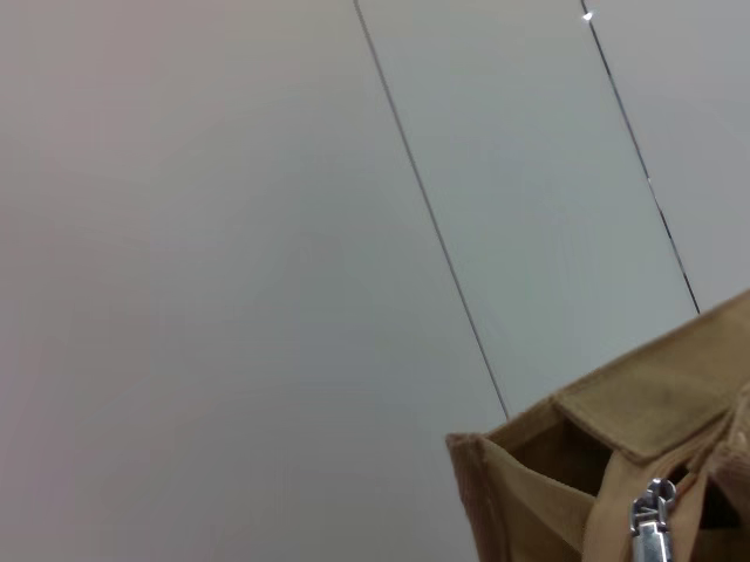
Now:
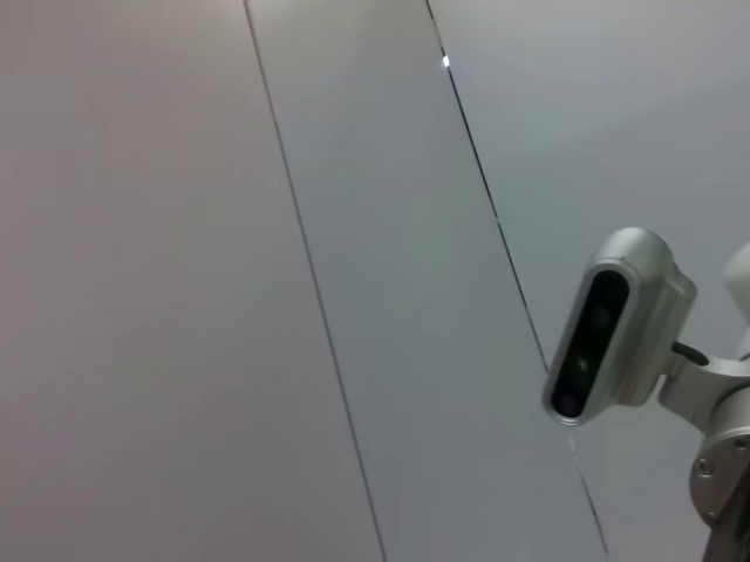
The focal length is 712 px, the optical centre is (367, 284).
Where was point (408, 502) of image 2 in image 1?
[476, 228]
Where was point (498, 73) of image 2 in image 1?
out of view
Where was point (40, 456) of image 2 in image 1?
[127, 186]
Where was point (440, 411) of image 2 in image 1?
[503, 145]
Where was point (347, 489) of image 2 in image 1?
[414, 217]
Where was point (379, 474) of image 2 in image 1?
[444, 204]
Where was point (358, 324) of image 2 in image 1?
[411, 62]
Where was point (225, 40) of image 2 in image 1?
out of view
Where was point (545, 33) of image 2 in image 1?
out of view
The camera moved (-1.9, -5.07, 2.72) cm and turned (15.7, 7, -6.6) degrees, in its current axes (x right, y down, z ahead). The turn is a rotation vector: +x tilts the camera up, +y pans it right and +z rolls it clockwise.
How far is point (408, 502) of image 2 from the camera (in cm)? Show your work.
In image 1: (476, 228)
Lens distortion: small
With the camera's turn undone = (476, 228) rotated by (-15.7, -7, 6.6) degrees = (383, 432)
Parallax in y = 432 − 502 = -70 px
Pixels from centre = 432 − 284 = 148 px
Depth = (focal length × move down − pixels from centre × move ahead) / parallax = (712 × (-5.07) − 148 × 2.72) / (-70) = (-3609.84 − 402.56) / (-70) = -4012.4 / (-70) = 57.3 cm
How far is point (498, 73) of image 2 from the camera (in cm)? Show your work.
In image 1: out of view, so can't triangulate
Estimated depth ≈ 88.6 cm
